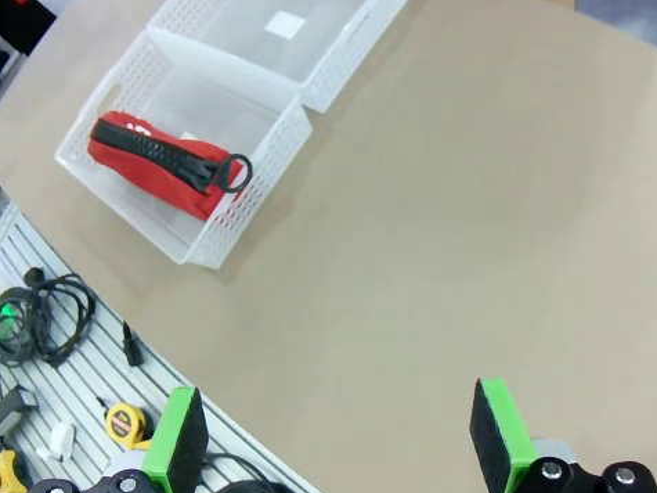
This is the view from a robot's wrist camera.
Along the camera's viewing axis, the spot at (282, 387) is 489 mm out.
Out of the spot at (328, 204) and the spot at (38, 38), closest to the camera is the spot at (328, 204).
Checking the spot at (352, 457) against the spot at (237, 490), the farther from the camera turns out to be the spot at (237, 490).
